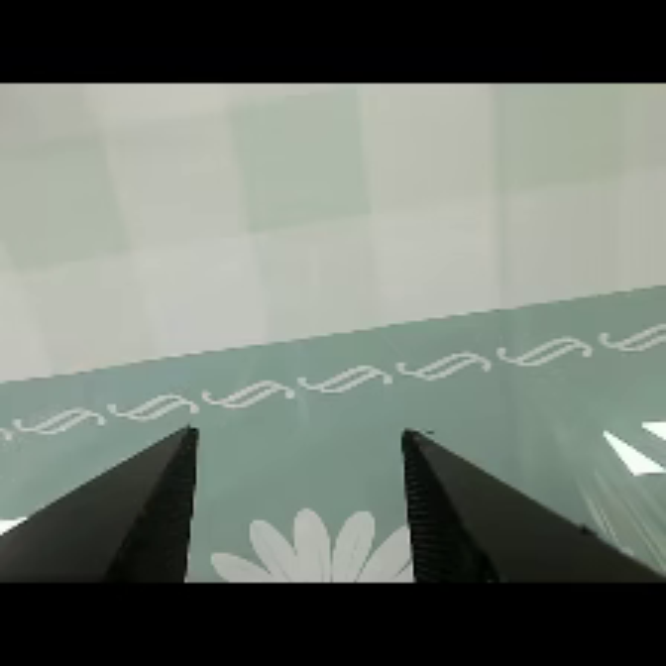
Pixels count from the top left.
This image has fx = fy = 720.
> how far is the spot at pixel (307, 503) from the spot at pixel (554, 269) in real life
12.5 centimeters
> Please tell me the depth of the spot at pixel (307, 503) as seen from the camera.
27.5 centimeters
> Distance of the spot at pixel (364, 194) from the lens?
22.6 centimeters
> 60 centimeters — is the spot at pixel (248, 295) closer than that to the camera? Reply YES or NO.
YES
> How far off is the spot at pixel (135, 162) from whoever took this picture?
22.2 centimeters
> If you stretched a string from the spot at pixel (135, 162) straight to the spot at pixel (364, 194), how long would it be?
7.2 centimeters
> What distance separates the spot at pixel (248, 295) from the spot at pixel (69, 159)?
7.0 centimeters
> Is the camera more than 34 centimeters away from the spot at pixel (19, 138)? Reply YES or NO.
NO
